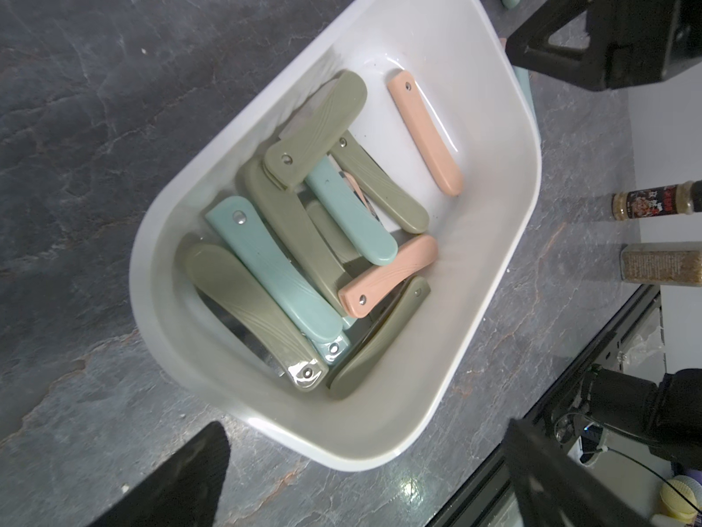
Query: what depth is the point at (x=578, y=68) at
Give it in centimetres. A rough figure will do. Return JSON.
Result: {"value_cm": 18}
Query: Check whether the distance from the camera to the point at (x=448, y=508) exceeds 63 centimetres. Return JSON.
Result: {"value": false}
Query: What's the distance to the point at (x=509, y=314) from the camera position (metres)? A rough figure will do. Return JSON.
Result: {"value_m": 0.30}
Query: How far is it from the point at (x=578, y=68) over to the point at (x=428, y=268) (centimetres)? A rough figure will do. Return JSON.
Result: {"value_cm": 15}
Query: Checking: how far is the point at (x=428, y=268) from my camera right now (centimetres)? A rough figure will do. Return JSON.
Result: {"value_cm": 23}
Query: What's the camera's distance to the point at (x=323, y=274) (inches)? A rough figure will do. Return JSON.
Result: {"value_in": 7}
